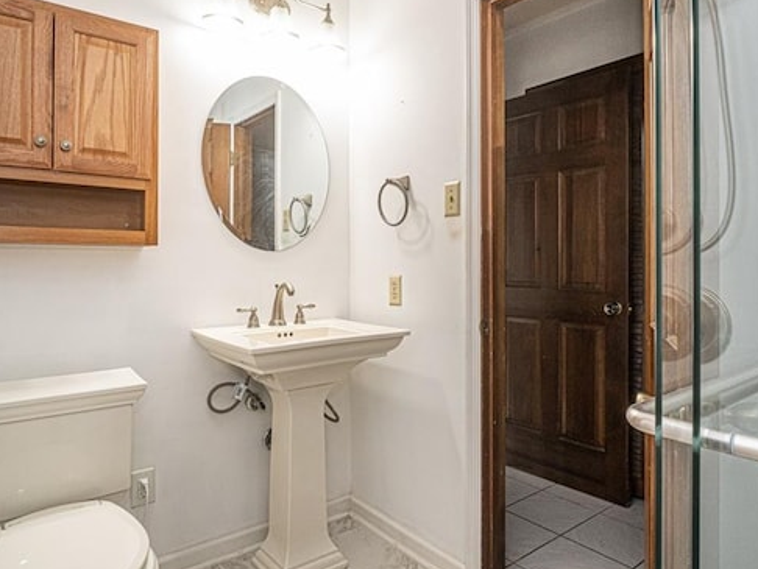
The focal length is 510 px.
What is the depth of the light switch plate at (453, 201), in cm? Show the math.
Opposite edges: (452, 181), (452, 217)
Physical size ≈ 13.7 cm
Apparent size = 217 − 181 = 36 px
Distance from the camera = focal length × physical size ÷ apparent size = 510 × 13.7 ÷ 36 = 194.1 cm
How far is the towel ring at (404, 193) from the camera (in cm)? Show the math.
Opposite edges: (393, 177), (393, 227)
Physical size ≈ 21.0 cm
Apparent size = 227 − 177 = 50 px
Distance from the camera = focal length × physical size ÷ apparent size = 510 × 21.0 ÷ 50 = 214.2 cm
